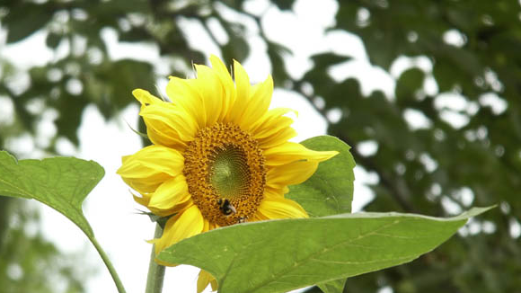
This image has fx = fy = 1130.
In camera coordinates, the surface at (277,250) has a depth of 0.682 meters.
The estimated depth of the flower center disc at (225,173) from the camera is 0.833 meters.
The distance from the surface at (213,78) to the green leaf at (307,251) is 0.183 meters.
Depth comparison of the sunflower at (216,156) and the green leaf at (307,251): the farther is the sunflower.
Between the yellow petal at (294,154) and the flower center disc at (225,173), the distance is 0.060 meters.
A straight line from the sunflower at (216,156) to the surface at (277,189) would be 0.050 meters long.
